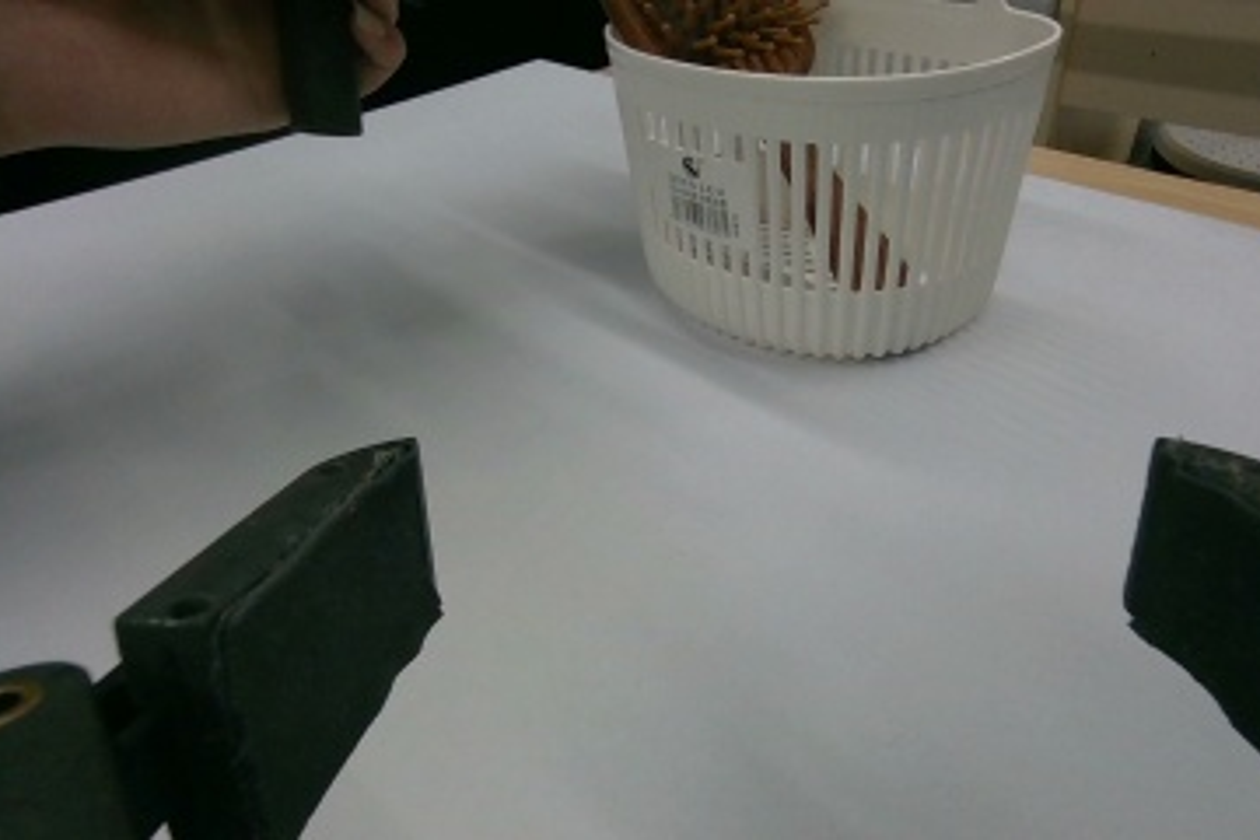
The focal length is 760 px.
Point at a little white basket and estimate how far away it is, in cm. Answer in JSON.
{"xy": [827, 183], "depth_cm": 23.3}
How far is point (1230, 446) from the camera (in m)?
0.235
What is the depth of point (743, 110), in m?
0.224
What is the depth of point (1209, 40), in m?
1.166
